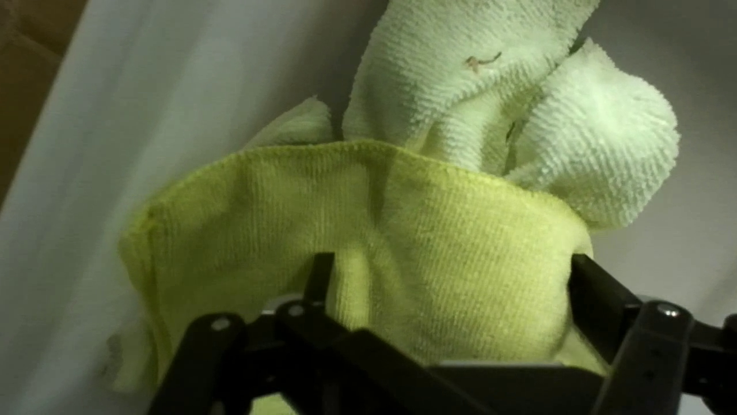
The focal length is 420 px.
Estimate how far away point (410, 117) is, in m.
0.141
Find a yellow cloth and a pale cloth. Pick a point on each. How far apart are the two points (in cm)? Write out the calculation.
Yellow cloth: at (448, 218), depth ≈ 13.1 cm
Pale cloth: at (461, 86), depth ≈ 14.1 cm
Offset in the image plane ≈ 4.4 cm
Depth offset = 14.1 - 13.1 = 1.0 cm
Straight-line distance = √(offset in the image plane² + depth offset²) = √(4.4² + 1.0²) = 4.5 cm
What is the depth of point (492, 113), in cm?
14.1
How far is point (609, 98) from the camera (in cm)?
12.9
